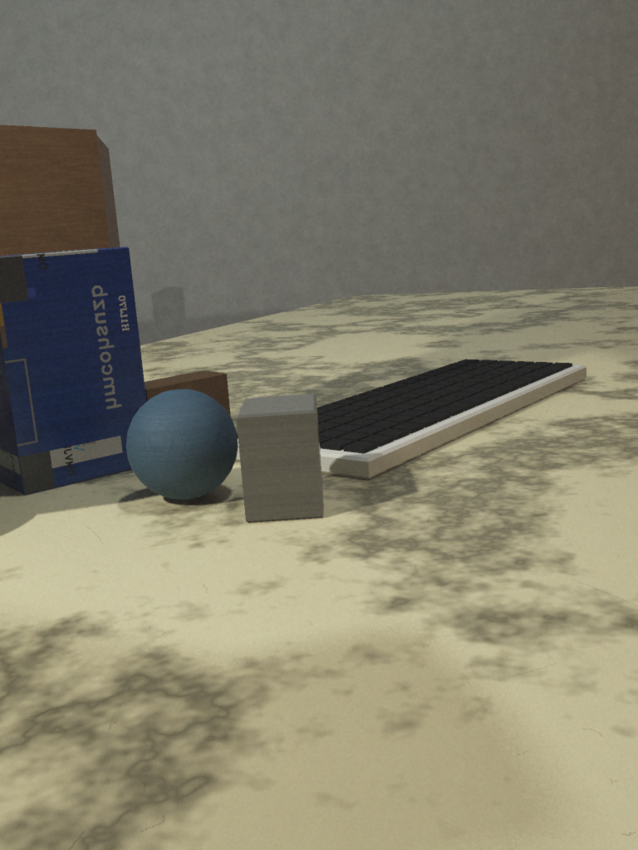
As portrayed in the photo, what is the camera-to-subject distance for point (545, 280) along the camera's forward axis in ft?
13.907

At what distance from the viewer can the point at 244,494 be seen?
1.580 ft

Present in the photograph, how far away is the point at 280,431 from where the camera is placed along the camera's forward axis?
0.474m

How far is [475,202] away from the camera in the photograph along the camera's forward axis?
411.2 cm

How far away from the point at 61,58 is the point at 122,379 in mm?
3600

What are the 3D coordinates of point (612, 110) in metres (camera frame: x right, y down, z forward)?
(1.365, -1.461, 4.119)

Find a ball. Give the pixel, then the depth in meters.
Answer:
(182, 444), 0.503 meters

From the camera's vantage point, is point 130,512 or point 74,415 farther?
point 74,415

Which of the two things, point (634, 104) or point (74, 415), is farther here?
point (634, 104)

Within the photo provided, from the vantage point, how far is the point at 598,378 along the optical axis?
82.8cm

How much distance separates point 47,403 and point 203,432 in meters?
0.129

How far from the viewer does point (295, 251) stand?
4.037 meters

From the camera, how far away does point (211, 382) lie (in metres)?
0.663

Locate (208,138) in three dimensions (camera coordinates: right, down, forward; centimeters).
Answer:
(-48.2, -125.7, 388.1)

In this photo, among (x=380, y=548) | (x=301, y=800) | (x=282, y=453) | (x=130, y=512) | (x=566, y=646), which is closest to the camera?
(x=301, y=800)

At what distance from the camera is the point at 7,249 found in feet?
4.380

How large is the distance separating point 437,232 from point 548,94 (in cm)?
80.3
